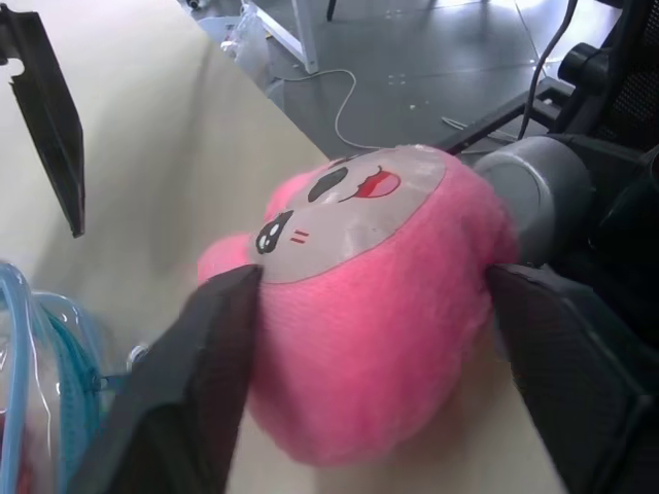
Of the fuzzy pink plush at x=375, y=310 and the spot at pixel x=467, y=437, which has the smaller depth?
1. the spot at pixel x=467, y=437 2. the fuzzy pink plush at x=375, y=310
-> 2
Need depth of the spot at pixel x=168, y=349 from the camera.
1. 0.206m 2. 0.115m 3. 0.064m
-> 3
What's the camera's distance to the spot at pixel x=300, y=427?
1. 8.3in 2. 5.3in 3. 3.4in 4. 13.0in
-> 3
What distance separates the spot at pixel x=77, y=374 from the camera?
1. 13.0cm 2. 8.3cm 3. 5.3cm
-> 1
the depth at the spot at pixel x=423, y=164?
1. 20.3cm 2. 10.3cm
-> 2
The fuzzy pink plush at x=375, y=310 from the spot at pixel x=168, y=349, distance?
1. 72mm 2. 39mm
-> 2
